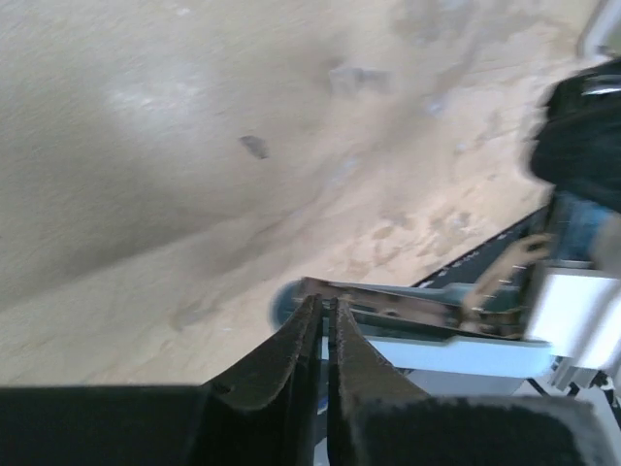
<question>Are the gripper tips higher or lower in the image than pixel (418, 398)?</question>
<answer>higher</answer>
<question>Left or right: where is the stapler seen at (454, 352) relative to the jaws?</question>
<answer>right</answer>
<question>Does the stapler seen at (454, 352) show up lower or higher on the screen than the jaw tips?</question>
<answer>lower</answer>
